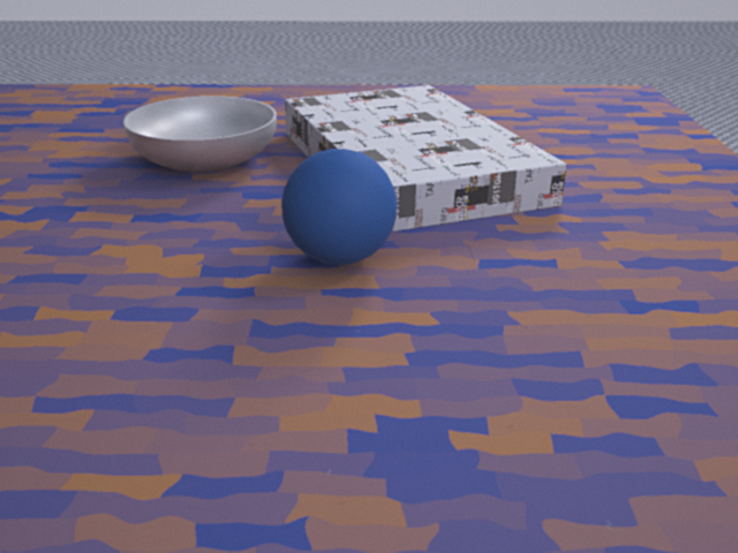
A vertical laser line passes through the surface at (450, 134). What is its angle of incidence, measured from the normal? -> 0°.
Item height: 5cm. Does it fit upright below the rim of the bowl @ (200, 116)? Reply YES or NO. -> NO.
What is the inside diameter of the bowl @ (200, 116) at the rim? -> 11cm.
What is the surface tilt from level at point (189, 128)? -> 42°.
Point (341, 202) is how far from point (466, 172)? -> 12cm.
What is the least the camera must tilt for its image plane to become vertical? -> 28°.
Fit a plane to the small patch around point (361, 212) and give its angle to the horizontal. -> 75°.
